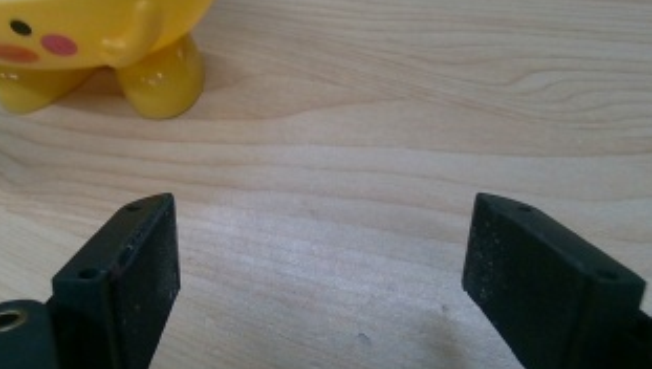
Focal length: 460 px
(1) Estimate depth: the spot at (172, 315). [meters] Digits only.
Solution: 0.123
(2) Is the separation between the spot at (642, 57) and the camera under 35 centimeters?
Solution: Yes.
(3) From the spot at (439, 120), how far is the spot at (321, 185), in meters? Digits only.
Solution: 0.047
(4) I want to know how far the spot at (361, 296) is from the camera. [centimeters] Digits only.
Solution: 12.5
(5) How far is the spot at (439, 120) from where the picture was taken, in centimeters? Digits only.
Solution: 16.0
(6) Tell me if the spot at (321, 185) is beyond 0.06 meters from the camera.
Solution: Yes.
